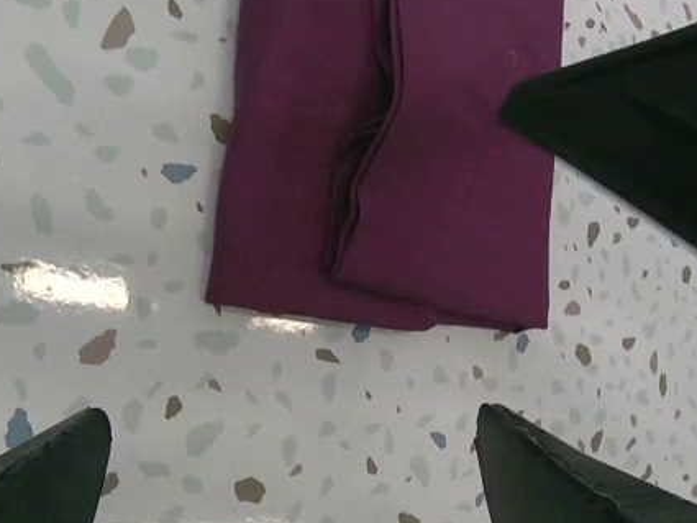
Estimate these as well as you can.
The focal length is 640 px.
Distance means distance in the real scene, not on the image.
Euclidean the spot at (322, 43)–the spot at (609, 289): 32.4 centimetres
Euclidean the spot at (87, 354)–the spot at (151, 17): 18.3 centimetres
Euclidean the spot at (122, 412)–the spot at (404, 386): 17.8 centimetres
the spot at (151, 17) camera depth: 34.9 centimetres
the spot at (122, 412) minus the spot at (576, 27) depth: -25.0 centimetres
